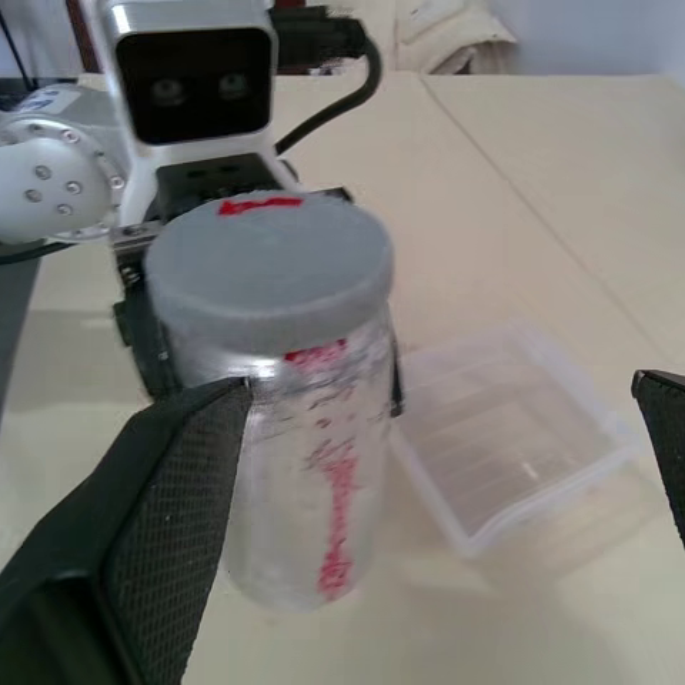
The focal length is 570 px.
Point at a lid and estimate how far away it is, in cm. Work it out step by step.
Position in the image: (257, 271)
Edge pixels: (146, 273), (391, 273)
Size in pixels = 391 - 146 = 245 px
True size ~ 4.7 cm
Depth = focal length * true size / size in pixels = 570 * 4.7 / 245 = 10.9 cm
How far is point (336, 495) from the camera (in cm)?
13.4
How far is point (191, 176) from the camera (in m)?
0.17
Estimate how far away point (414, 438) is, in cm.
29.6
